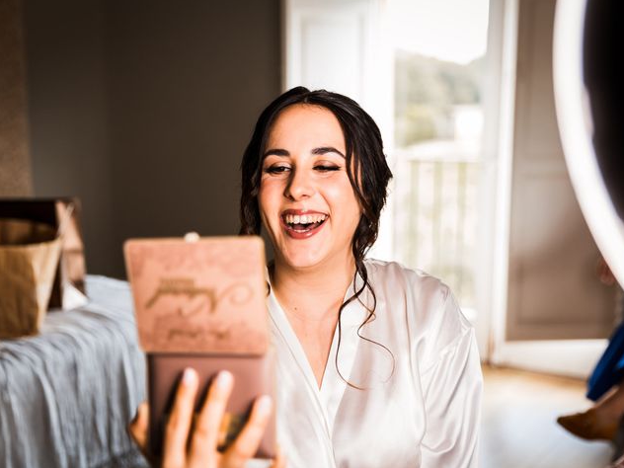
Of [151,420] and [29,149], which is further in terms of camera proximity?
[29,149]

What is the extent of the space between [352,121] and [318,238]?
191 mm

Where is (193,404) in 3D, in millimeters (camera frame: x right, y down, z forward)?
(-108, 154, 533)

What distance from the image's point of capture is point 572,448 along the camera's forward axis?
7.95 feet

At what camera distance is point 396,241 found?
15.6ft

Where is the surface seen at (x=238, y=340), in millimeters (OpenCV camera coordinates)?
(-65, 94, 520)

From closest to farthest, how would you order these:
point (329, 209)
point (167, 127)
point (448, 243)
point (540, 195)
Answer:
point (329, 209)
point (540, 195)
point (167, 127)
point (448, 243)

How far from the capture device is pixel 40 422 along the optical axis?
1.64 meters

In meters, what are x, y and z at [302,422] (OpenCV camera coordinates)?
(-0.01, 0.29, 0.89)

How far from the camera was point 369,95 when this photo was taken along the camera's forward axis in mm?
3316

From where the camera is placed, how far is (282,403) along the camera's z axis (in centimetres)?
91

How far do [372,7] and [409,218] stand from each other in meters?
2.01

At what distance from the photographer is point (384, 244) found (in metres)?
3.50

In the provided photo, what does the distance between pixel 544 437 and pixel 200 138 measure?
262 cm

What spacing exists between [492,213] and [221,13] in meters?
2.04

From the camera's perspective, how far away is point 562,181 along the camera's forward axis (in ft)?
10.2

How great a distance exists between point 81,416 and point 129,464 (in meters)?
0.29

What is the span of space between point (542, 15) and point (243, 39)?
1714 mm

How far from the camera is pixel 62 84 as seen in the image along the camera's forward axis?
3701mm

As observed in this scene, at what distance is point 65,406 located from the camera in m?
1.70

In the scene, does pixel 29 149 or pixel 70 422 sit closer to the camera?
pixel 70 422

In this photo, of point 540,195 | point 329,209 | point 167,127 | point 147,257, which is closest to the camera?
point 147,257

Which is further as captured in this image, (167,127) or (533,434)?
(167,127)
